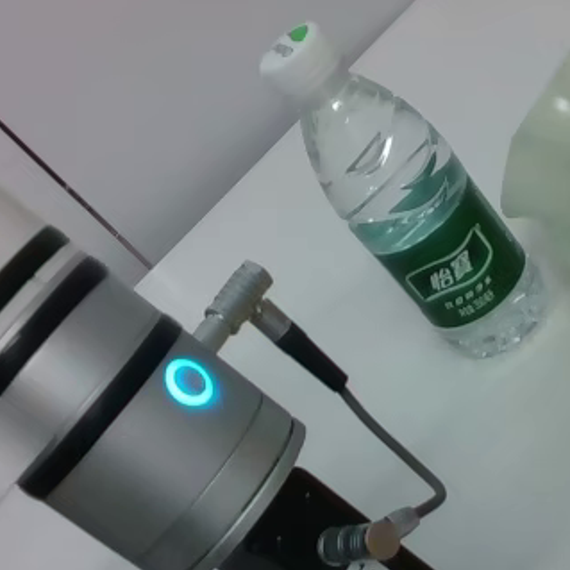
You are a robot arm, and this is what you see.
<question>Work out how far the plate is from the camera's viewpoint. Answer in inches.</question>
<answer>Roughly 21.3 inches.</answer>
<question>What is the distance between the camera and the bottle (inches)?</question>
<answer>Roughly 19.0 inches.</answer>
<question>From the image, estimate how long the bottle really is. Answer in inches.</question>
<answer>Roughly 7.1 inches.</answer>
<question>Please work out how wide the bottle is. Answer in inches.</question>
<answer>Roughly 2.3 inches.</answer>
<question>Please give distance of the bottle at (x=411, y=215) from the plate at (x=563, y=179). Answer in inches.</question>
<answer>Roughly 3.8 inches.</answer>
